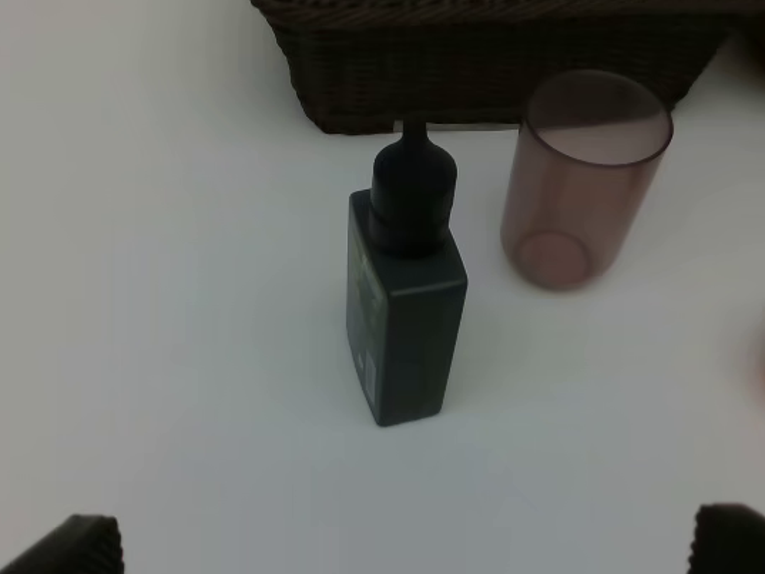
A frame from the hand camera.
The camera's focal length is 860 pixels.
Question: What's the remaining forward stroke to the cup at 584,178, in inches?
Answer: 11.1 in

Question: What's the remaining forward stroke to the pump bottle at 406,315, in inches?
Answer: 8.4 in

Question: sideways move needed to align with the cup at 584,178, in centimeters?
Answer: 8.9 cm to the right

